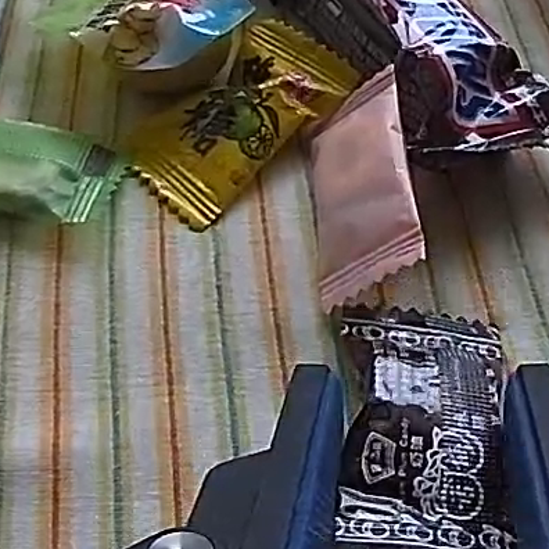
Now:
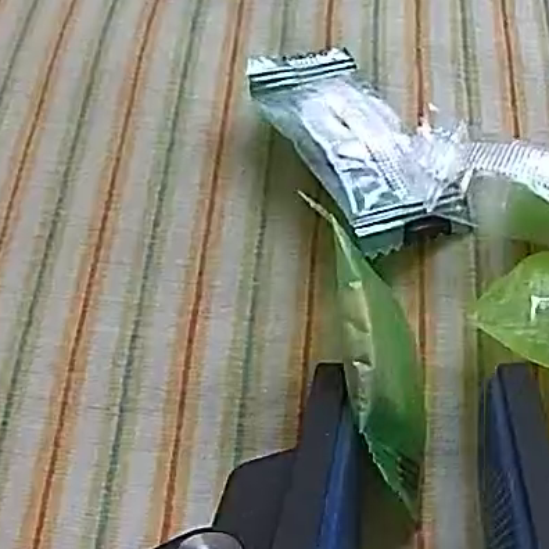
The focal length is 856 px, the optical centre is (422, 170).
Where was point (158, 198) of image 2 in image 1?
out of view
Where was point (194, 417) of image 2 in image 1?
out of view
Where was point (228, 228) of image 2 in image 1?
out of view
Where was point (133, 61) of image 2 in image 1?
out of view
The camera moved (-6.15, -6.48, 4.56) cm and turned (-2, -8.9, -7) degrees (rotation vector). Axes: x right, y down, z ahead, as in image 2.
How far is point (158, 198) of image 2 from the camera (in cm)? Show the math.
In image 1: out of view, so can't triangulate
Depth by eye ≈ 14.0 cm
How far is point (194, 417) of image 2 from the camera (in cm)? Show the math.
In image 1: out of view, so can't triangulate
Depth by eye ≈ 11.8 cm
